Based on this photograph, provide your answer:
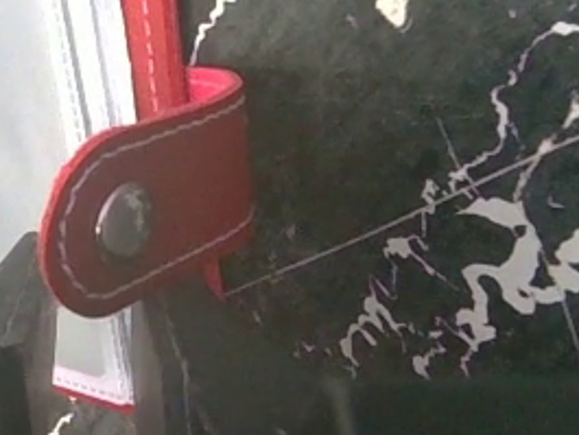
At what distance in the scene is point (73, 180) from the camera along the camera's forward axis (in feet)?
0.335

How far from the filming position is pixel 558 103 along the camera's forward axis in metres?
0.115

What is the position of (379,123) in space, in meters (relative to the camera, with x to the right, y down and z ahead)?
(0.011, -0.012, 0.128)

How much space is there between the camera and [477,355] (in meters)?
0.132

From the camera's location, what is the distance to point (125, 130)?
0.110m

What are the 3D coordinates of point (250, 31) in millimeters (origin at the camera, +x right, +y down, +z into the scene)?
(-6, -26, 134)

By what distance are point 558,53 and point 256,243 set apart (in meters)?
0.053

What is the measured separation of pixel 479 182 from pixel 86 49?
59mm

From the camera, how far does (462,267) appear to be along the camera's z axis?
0.129 m

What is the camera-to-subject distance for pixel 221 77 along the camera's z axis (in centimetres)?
13.3

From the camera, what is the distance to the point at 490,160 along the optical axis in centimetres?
12.2

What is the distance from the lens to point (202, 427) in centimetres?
7.4

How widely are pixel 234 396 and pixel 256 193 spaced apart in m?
0.063

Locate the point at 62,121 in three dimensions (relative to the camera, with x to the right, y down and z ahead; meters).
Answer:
(-0.036, -0.015, 0.145)

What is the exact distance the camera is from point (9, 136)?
0.152 meters

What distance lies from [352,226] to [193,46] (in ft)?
0.114
